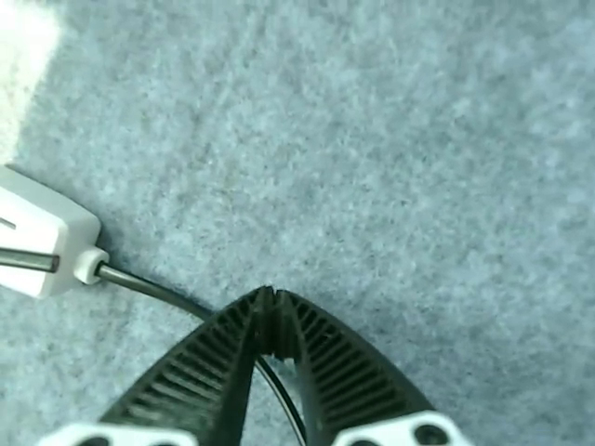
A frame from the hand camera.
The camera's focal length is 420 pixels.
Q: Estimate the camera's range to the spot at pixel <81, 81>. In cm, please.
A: Approximately 14 centimeters.
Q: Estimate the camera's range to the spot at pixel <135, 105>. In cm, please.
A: 14 centimeters from the camera.
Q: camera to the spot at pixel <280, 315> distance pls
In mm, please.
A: 112 millimeters.
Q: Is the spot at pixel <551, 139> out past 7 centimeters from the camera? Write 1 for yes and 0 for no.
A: 1
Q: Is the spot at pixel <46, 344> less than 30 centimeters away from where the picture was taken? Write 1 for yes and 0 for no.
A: 1
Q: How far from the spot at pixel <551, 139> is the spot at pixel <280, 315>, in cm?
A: Around 9 centimeters.
